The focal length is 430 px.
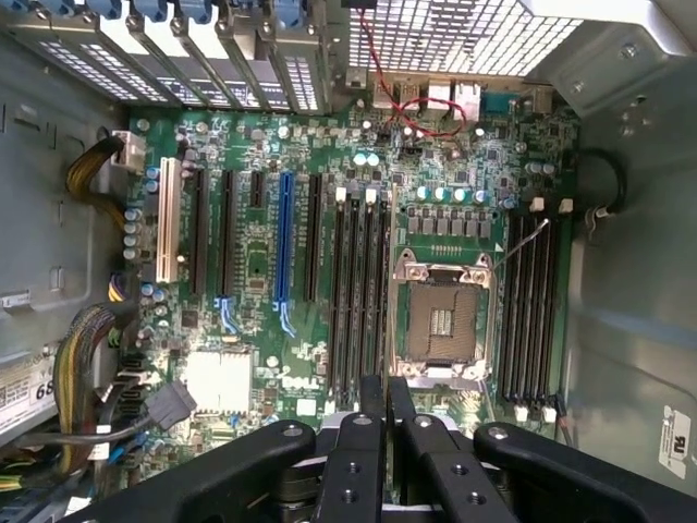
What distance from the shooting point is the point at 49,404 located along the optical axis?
0.812 feet

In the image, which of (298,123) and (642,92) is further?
(298,123)

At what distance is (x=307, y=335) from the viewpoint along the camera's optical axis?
0.309 metres

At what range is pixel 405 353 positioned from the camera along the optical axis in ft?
1.015

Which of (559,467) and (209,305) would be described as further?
(209,305)

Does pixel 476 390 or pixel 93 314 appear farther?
pixel 476 390

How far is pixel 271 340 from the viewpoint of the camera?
309 millimetres

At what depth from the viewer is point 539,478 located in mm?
92

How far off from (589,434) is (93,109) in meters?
0.390

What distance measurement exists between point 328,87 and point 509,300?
0.191 metres

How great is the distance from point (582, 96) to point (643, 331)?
0.139 m

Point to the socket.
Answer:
(440,320)

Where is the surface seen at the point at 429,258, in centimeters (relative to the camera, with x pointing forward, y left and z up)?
(30.8, -5.9, 0.6)

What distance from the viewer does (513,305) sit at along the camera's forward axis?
1.017 feet

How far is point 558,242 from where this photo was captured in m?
0.307

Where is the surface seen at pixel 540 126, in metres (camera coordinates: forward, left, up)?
(0.306, -0.139, 0.100)

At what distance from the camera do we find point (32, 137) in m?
0.221

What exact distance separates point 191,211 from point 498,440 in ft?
0.864
